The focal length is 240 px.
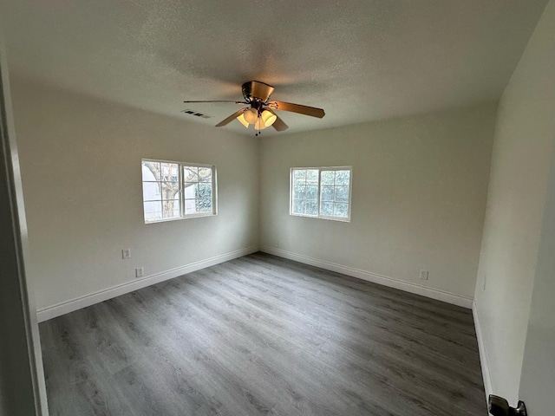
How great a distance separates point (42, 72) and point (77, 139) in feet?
2.41

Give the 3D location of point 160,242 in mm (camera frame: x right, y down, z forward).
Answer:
(-1720, 505, 3475)

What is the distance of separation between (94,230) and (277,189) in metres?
2.96

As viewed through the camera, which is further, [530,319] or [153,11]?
[153,11]

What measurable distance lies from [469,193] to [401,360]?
206 cm

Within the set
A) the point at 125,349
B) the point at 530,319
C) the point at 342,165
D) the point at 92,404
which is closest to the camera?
the point at 530,319

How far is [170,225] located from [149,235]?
32 centimetres

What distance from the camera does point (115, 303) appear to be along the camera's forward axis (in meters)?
2.88

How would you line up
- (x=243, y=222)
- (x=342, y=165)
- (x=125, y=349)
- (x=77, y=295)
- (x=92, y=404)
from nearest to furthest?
(x=92, y=404)
(x=125, y=349)
(x=77, y=295)
(x=342, y=165)
(x=243, y=222)

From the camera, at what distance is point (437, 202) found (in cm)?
302

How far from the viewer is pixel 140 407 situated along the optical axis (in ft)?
5.19

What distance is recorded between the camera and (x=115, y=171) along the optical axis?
9.70 ft

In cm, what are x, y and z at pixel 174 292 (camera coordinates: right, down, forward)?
(-139, 114, 318)

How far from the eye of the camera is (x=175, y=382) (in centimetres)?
178

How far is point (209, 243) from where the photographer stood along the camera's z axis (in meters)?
4.16

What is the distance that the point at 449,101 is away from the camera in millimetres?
2619

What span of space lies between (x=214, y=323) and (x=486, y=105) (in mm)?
3851

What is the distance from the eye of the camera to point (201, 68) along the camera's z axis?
6.43 ft

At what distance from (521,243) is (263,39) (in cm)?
198

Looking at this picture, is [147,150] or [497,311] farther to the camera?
[147,150]

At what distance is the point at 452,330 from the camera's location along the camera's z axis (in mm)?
2439

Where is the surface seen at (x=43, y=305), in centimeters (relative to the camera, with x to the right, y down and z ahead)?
(-249, 104, 251)
